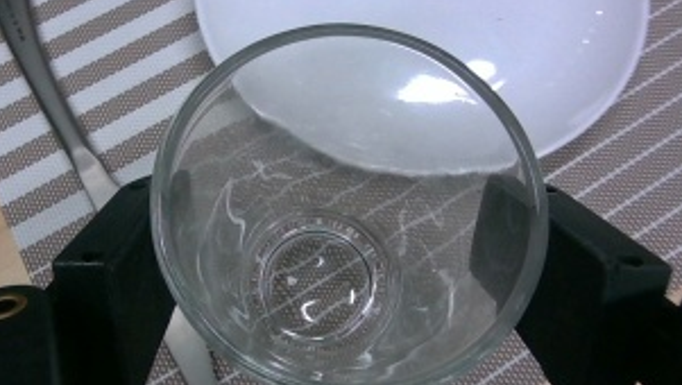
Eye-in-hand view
1. For this image, determine the depth of point (x=585, y=315).
7.8 centimeters.
2. Find the depth of point (x=35, y=75).
21.4 centimeters.
3. Locate a metal utensil with one point.
(x=53, y=89)
